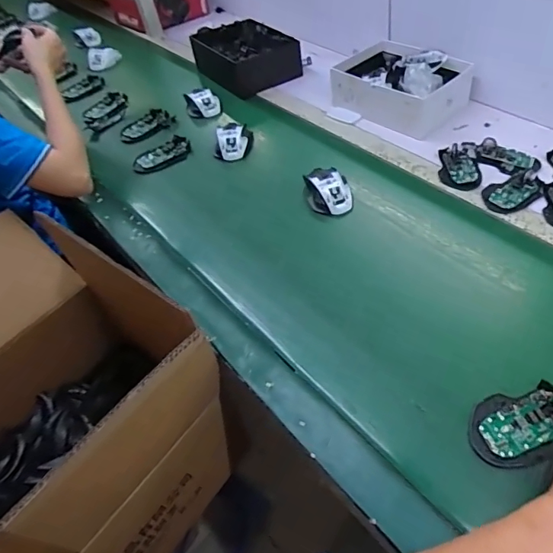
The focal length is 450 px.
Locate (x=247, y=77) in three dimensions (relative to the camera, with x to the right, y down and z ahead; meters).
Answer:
(-0.062, -0.456, 1.013)

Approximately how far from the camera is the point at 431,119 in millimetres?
841

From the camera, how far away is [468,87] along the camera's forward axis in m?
0.860

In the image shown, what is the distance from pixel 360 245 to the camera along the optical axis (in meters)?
0.693

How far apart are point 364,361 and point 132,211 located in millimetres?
469

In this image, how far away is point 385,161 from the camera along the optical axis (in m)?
0.815

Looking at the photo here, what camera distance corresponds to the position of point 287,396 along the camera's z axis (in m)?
0.542

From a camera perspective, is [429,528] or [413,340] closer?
[429,528]

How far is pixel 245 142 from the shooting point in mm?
881

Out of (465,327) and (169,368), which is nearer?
(169,368)

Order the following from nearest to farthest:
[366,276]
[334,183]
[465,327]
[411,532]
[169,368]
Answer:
[411,532] < [169,368] < [465,327] < [366,276] < [334,183]

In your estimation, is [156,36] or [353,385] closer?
[353,385]

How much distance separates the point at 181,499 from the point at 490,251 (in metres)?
0.572

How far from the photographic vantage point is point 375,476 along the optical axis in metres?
0.477

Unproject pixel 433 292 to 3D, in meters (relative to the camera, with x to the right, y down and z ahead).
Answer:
(0.222, 0.023, 0.608)

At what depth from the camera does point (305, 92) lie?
1.041 meters

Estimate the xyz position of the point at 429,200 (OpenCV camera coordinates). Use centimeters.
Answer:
(25.7, -12.7, 71.8)

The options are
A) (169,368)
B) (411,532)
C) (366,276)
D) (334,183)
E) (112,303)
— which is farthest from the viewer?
(112,303)

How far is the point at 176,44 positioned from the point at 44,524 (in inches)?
51.70

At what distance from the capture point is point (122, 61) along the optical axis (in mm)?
1260

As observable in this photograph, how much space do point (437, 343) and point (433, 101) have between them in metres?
0.508

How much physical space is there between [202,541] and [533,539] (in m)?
1.030

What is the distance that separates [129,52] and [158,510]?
1.164m
